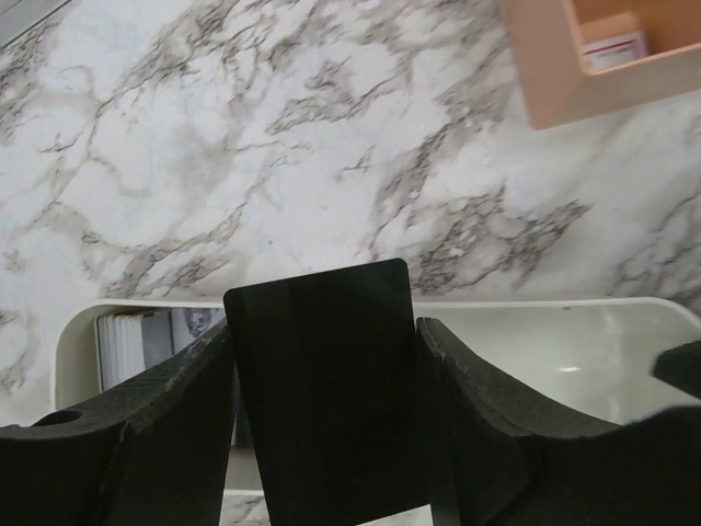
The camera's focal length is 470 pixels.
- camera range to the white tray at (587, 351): 12 inches.
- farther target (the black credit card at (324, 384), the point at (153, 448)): The black credit card at (324, 384).
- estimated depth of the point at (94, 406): 3 inches.
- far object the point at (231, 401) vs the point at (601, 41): The point at (601, 41).
